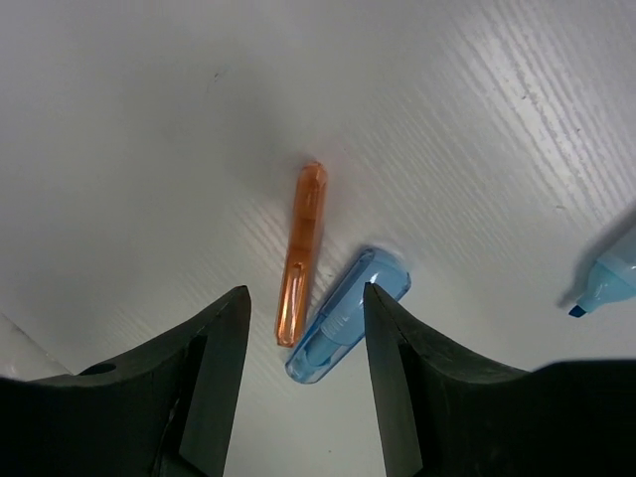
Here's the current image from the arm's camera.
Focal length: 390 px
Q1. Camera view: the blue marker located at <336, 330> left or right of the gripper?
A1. Right.

